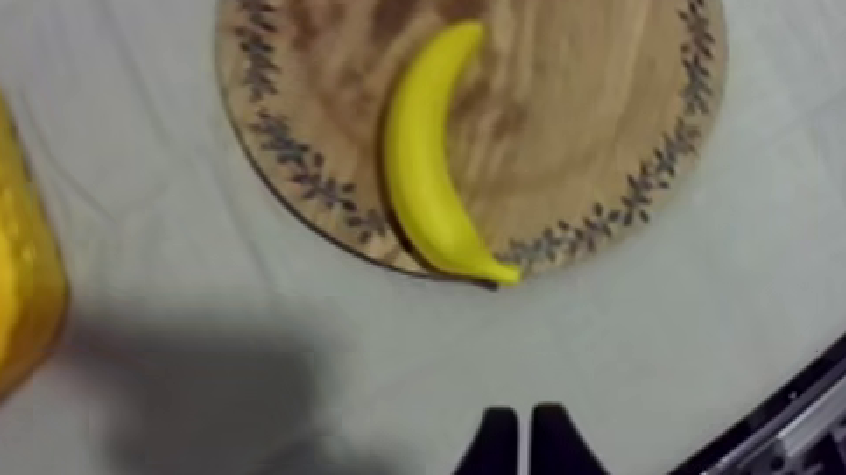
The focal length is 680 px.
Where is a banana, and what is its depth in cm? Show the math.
Pixel: (426, 200)
Edge pixels: (426, 46), (461, 275)
Apparent span = √((461 − 426)² + (275 − 46)²) = 232 px
Actual span ≈ 13.2 cm
Depth = focal length × actual span ÷ apparent span = 680 × 13.2 ÷ 232 = 38.7 cm
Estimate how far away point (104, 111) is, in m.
0.36
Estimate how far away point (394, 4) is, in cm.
39.6
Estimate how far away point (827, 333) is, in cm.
42.9
